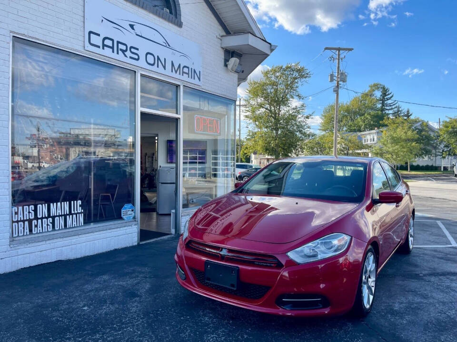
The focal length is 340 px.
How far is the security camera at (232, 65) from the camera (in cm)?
753.5
